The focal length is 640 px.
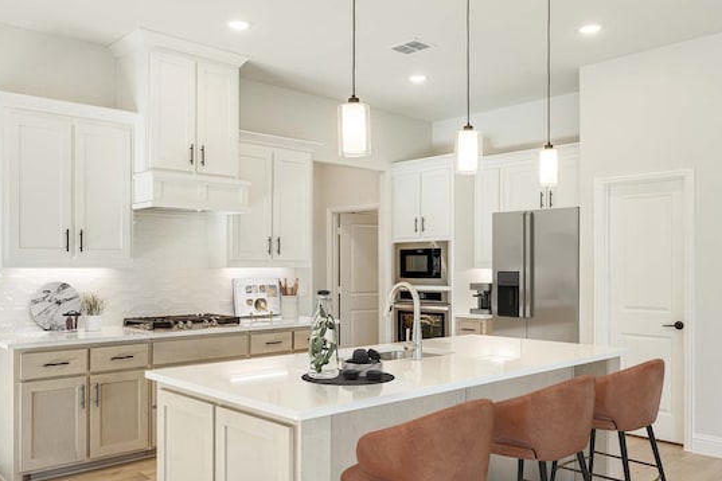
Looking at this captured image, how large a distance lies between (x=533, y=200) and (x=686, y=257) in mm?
1478

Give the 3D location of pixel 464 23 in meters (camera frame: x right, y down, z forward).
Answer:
(0.69, -1.46, 4.37)

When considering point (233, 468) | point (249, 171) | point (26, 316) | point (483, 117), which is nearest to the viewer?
point (233, 468)

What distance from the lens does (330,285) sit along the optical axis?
25.8 ft

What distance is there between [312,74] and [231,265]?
1.75 m

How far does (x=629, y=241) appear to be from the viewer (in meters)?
5.15

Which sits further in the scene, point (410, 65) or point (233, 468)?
point (410, 65)

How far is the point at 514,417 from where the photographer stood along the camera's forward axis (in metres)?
2.61

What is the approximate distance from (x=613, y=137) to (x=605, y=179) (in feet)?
1.09

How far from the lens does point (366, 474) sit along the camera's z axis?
221 cm

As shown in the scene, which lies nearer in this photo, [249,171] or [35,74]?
[35,74]

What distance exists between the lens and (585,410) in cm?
271

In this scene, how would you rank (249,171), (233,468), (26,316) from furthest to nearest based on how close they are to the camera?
(249,171) → (26,316) → (233,468)

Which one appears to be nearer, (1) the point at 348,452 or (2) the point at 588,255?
(1) the point at 348,452

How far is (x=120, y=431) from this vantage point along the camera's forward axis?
13.5 ft

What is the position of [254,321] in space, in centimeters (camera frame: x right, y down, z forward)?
(-87, 67, 519)

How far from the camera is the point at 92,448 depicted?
3988 millimetres

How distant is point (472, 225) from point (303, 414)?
469 centimetres

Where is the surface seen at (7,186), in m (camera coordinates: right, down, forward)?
(-2.22, -0.34, 3.94)

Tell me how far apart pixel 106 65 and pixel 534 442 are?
3.94m

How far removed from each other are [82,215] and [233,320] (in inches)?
52.8

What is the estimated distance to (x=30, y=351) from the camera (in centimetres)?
375

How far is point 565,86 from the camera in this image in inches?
232
